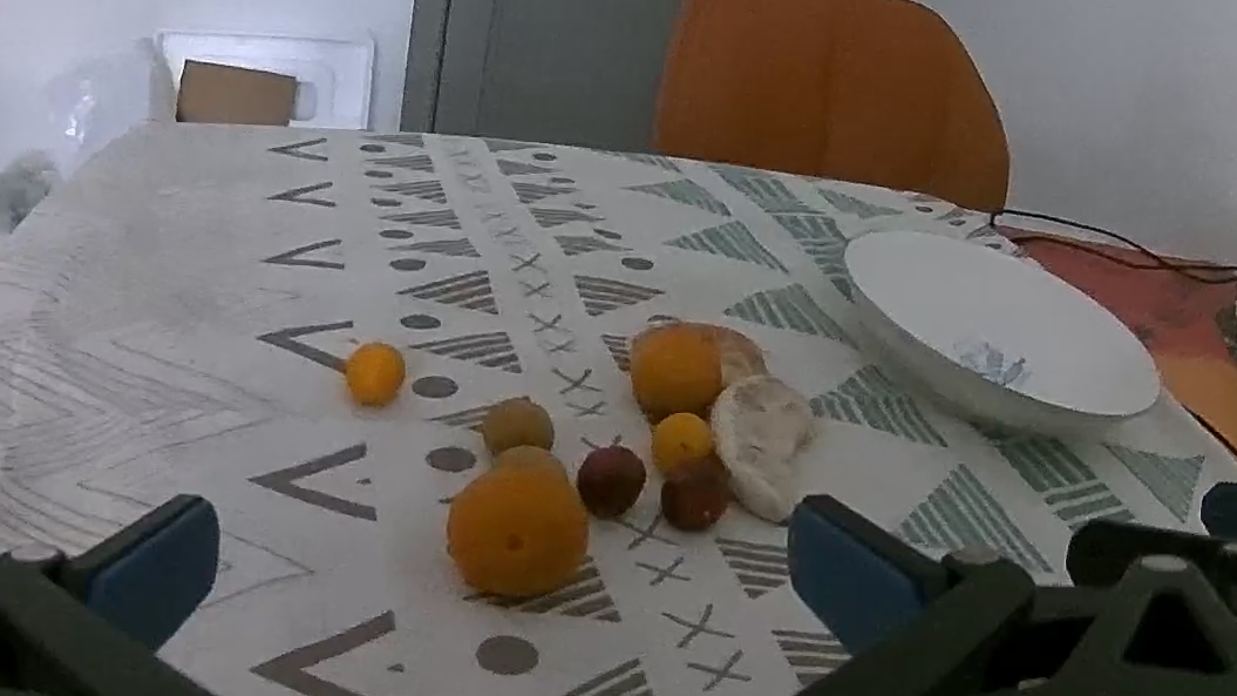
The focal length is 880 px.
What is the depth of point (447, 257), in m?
0.460
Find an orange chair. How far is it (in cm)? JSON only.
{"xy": [828, 88], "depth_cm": 97.0}
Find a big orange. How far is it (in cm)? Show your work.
Pixel: (517, 531)
Endpoints: (454, 567), (577, 499)
Size in the image = sqrt((577 - 454)^2 + (567 - 499)^2) = 141 px
Real size ≈ 4.4 cm
Distance = focal length * real size / size in the image = 880 * 4.4 / 141 = 27.5 cm
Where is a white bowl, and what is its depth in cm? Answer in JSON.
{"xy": [992, 337], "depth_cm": 48.0}
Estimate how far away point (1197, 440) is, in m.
0.397
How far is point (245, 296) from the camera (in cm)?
40.4
